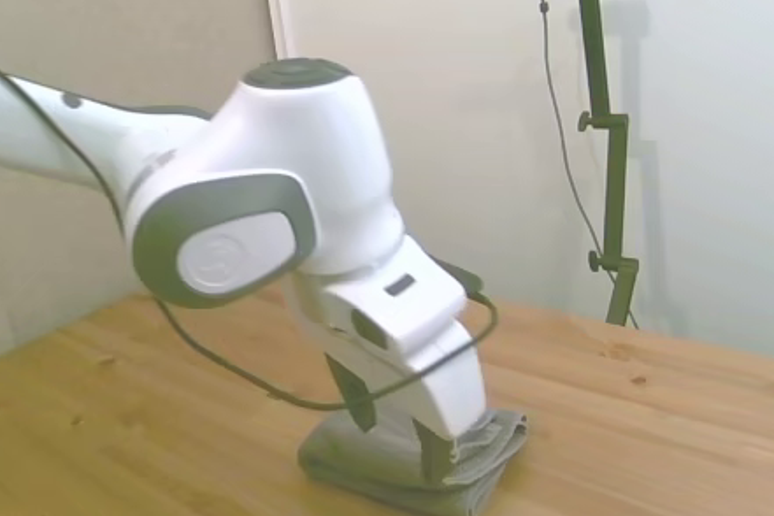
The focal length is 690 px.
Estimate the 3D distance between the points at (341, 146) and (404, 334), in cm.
12.3
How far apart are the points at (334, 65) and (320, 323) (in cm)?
22.6
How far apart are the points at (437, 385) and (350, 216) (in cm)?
12.1
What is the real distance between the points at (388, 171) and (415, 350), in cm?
11.6
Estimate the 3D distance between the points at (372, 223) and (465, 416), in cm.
14.2
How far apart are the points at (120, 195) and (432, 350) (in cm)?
24.2
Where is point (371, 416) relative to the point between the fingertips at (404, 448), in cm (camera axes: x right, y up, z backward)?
-2.7, 1.7, -2.7
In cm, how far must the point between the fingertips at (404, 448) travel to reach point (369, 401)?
4.9
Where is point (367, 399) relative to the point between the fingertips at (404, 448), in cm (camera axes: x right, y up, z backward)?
-3.0, 3.5, -1.9
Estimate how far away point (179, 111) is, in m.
0.52
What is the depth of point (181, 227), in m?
0.39
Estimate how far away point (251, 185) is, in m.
0.40
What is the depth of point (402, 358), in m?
0.45
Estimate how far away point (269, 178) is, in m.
0.41
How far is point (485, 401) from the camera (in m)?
0.47
